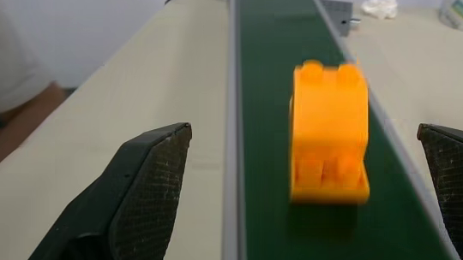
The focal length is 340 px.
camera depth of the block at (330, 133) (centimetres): 12
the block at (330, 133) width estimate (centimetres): 3
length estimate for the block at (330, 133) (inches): 2
